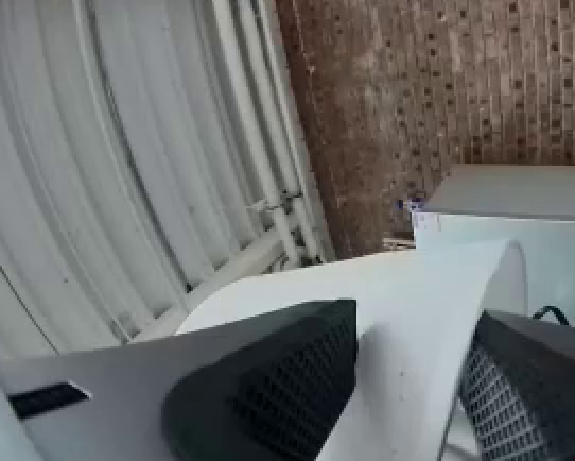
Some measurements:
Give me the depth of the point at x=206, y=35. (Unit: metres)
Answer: Depth: 1.815 metres.
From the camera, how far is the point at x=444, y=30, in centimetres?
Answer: About 115.0 centimetres from the camera.
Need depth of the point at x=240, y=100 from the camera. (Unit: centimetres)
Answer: About 166.0 centimetres.
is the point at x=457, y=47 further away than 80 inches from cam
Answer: No
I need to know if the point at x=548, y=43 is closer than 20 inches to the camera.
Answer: No
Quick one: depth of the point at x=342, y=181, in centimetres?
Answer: It's roughly 205.7 centimetres from the lens.
